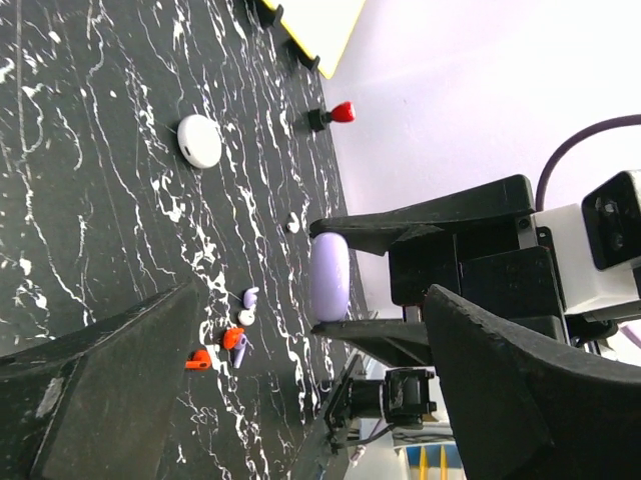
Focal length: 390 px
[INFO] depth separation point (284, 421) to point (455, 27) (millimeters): 267
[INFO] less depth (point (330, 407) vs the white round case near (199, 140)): white round case near (199, 140)
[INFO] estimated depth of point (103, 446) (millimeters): 84
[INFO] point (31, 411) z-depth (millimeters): 62
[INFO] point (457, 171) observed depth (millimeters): 775
